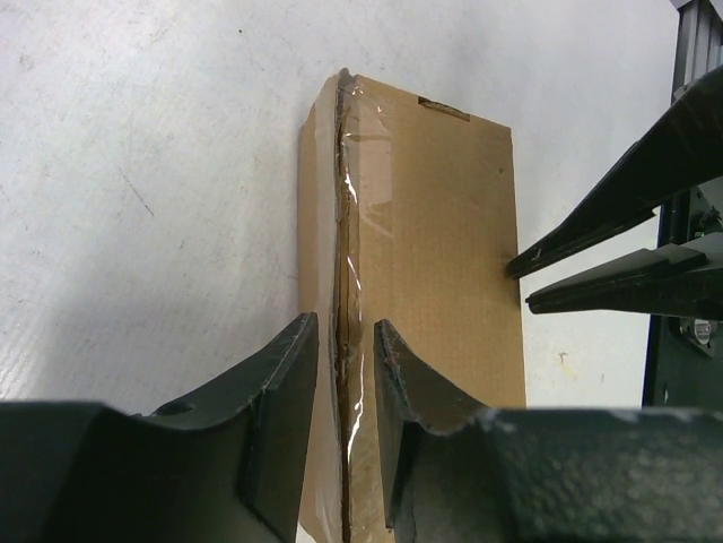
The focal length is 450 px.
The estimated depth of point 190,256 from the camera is 18.1cm.
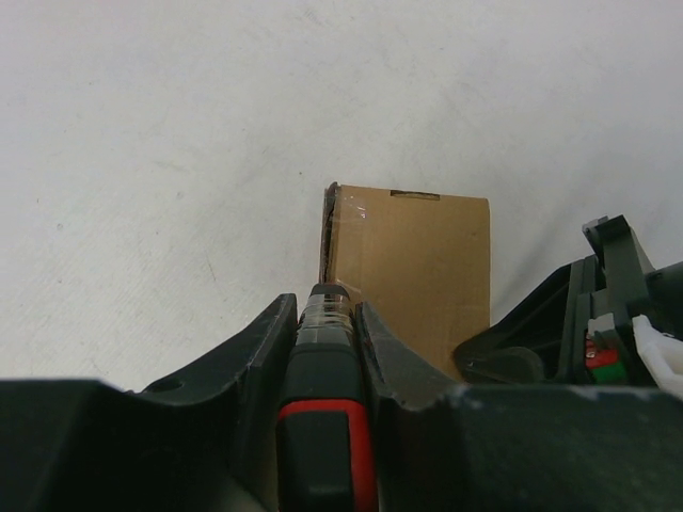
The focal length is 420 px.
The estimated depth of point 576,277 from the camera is 17.3cm.
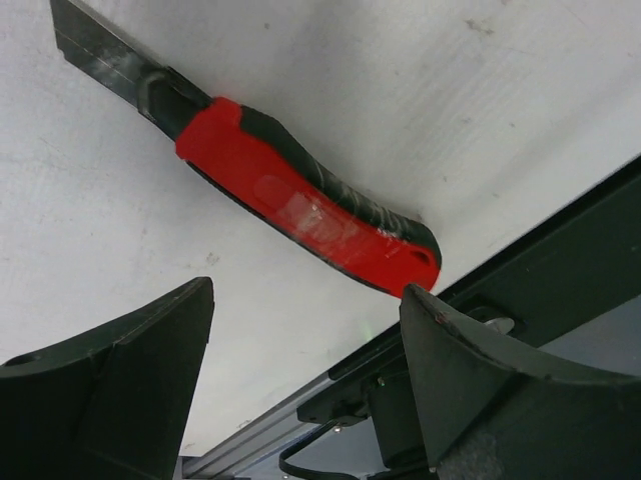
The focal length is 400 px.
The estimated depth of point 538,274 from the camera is 24.6cm.
